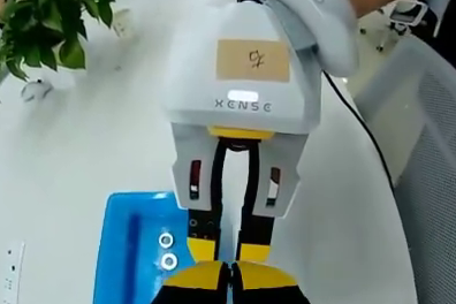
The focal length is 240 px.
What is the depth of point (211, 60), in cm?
8.8
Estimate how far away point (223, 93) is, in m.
0.087
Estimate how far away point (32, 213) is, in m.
0.310
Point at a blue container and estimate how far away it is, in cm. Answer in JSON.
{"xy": [129, 276], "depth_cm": 24.8}
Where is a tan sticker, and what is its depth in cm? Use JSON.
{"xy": [242, 59], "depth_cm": 8.6}
